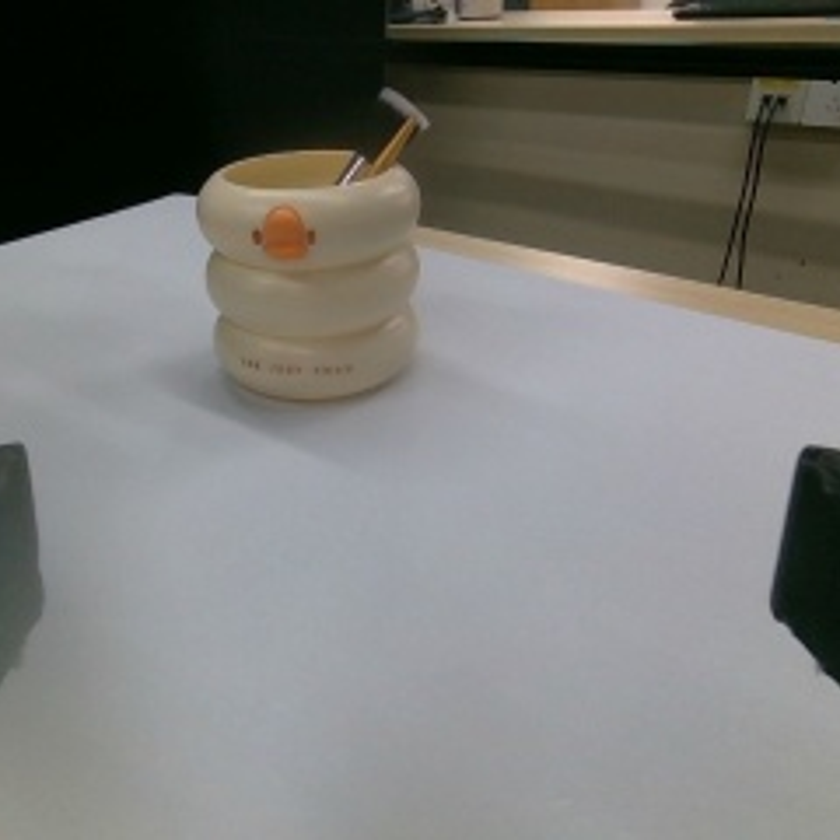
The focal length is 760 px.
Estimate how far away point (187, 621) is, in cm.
24.1
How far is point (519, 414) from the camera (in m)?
0.341
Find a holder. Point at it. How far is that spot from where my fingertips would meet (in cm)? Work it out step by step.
Where the fingertips would meet: at (395, 462), depth ≈ 11.2 cm
Holder: at (306, 274), depth ≈ 32.5 cm
Ahead = object depth - fingertip depth = 32.5 - 11.2 = 21.3 cm
Right of the fingertips ≈ -2.1 cm
Down from the fingertips ≈ -6.8 cm
Total distance = √(ahead² + right² + down²) = √(21.3² + (-2.1)² + (-6.8)²) = 22.5 cm
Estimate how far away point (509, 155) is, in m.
1.614
